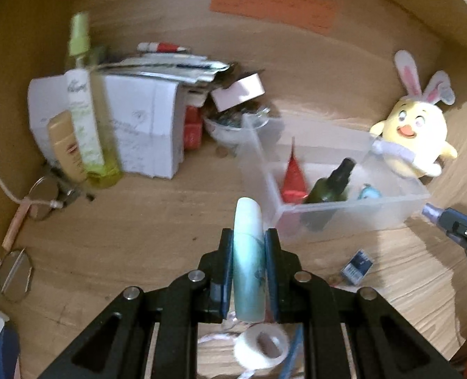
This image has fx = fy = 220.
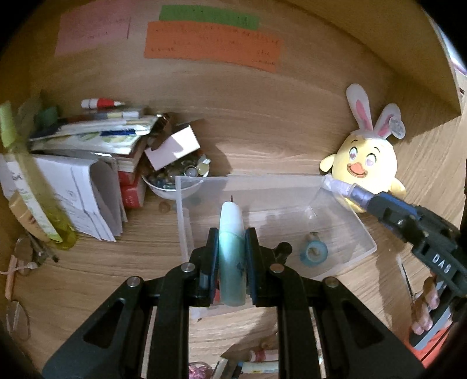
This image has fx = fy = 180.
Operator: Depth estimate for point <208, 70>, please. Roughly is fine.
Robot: 23 centimeters
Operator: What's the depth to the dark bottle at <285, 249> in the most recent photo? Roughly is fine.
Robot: 15 centimeters
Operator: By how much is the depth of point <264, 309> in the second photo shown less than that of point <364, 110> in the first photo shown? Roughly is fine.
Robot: 21 centimeters
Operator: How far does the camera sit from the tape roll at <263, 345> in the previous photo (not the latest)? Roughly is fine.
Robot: 14 centimeters
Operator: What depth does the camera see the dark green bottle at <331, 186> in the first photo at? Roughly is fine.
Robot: 21 centimeters
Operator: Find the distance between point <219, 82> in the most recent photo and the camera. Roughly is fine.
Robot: 25 centimeters
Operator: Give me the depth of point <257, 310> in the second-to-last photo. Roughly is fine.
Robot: 9 centimeters
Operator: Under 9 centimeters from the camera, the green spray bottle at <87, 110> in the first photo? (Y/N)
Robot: N
